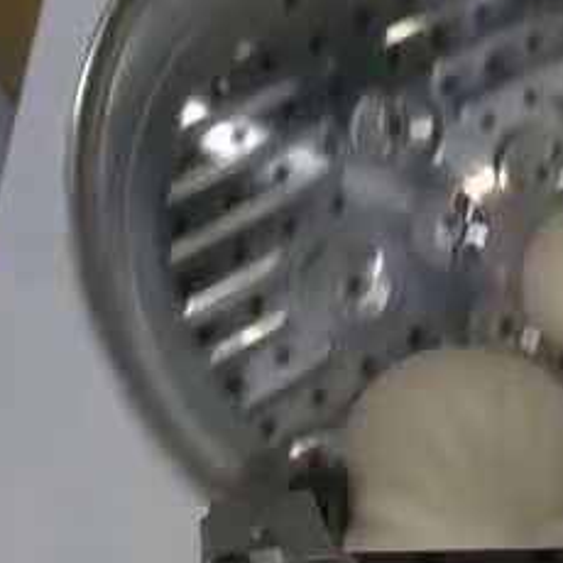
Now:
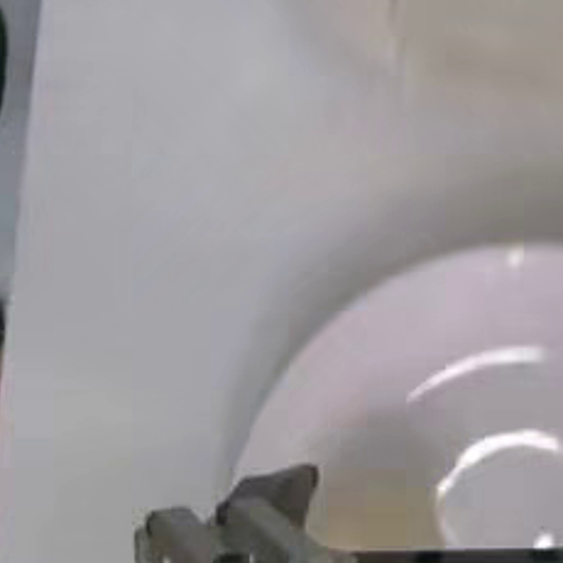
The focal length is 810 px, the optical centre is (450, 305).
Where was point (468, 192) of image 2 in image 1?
out of view
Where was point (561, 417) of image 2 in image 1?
out of view
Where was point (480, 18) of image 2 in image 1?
out of view
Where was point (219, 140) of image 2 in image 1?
[113, 517]
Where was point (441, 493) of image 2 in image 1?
out of view
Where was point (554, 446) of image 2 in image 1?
out of view
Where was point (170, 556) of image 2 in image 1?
on the gripper
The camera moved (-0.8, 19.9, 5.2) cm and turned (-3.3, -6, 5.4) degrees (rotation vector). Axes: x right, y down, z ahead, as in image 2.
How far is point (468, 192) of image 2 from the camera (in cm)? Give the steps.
Same point in image 1: out of view, so can't triangulate
Depth ≈ 44.6 cm
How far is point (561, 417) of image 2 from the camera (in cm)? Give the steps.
Same point in image 1: out of view, so can't triangulate
Depth ≈ 43.7 cm
